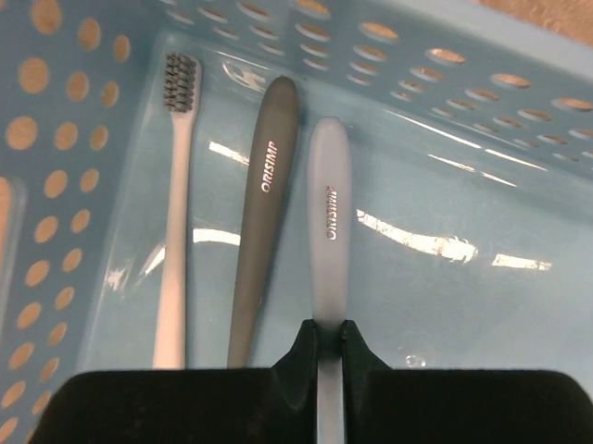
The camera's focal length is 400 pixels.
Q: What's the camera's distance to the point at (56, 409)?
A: 0.034 metres
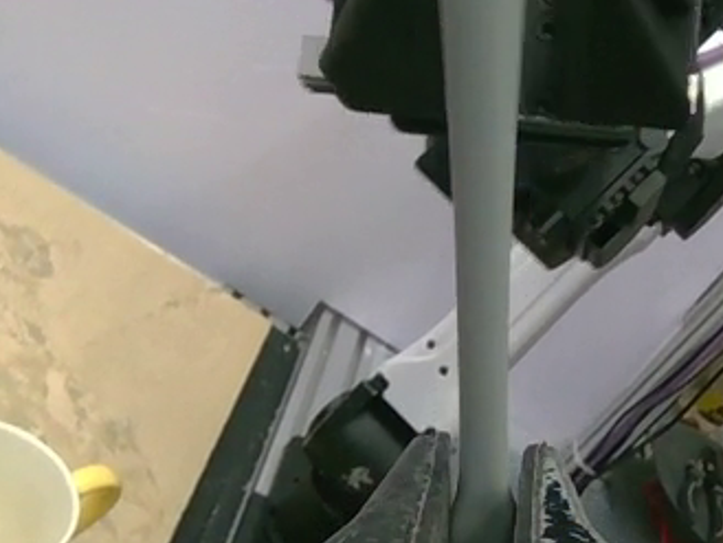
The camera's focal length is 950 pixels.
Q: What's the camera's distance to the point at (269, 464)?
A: 0.726 metres
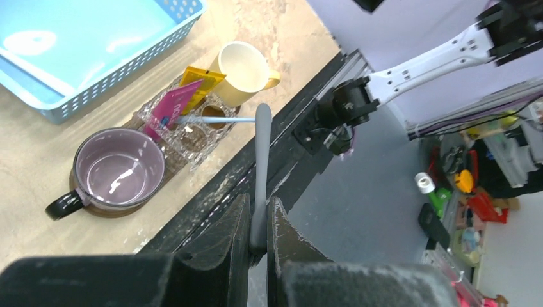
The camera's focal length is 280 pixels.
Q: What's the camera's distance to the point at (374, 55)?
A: 0.785 metres
